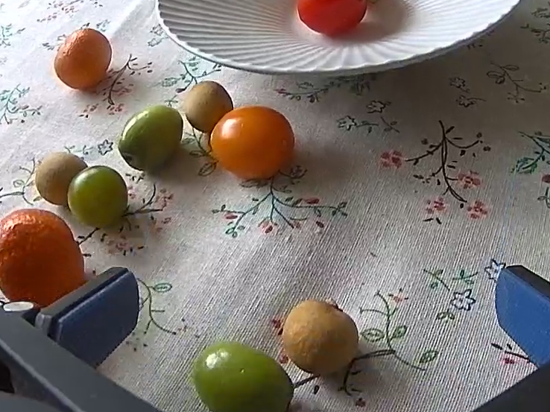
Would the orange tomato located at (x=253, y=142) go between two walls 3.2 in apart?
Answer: Yes.
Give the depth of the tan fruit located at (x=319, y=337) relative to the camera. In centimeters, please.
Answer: Approx. 17 cm.
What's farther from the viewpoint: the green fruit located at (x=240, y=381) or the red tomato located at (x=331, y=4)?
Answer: The red tomato.
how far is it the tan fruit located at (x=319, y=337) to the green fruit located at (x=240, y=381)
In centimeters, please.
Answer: Approx. 3 cm.
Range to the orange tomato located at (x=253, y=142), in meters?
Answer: Approx. 0.23 m.
